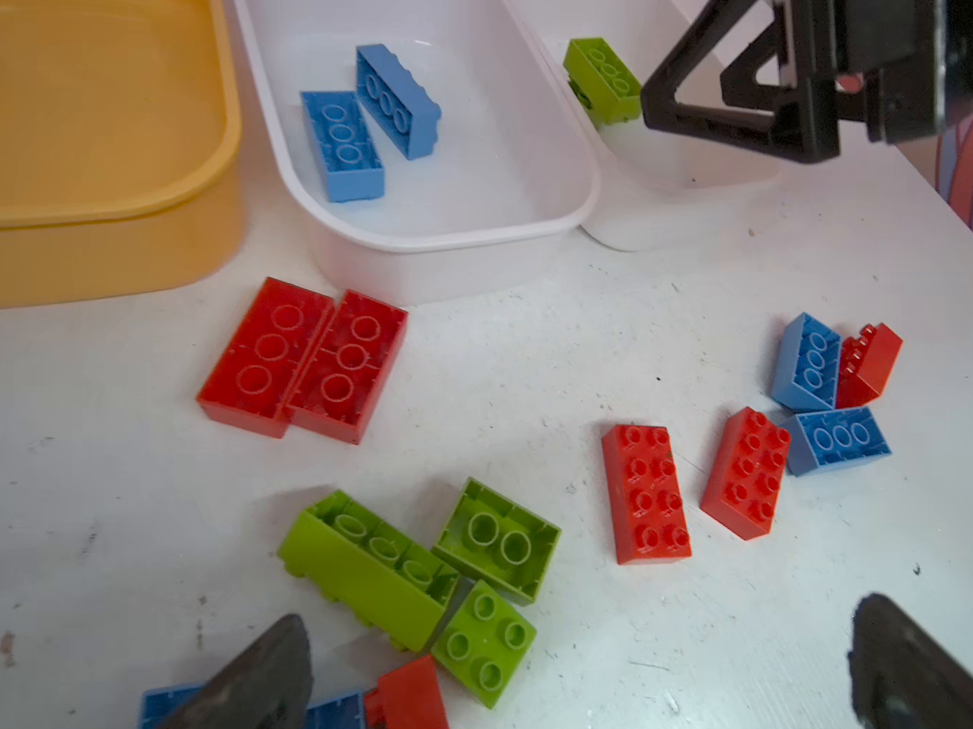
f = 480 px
The length of the red lego located at (753, 452) is about 0.064 m.
Ranking the green brick located at (374, 570) and the red lego located at (753, 452) by depth, the farther comes out as the red lego.
The blue lego located at (392, 97) lies at roughly 0.300 m from the camera.
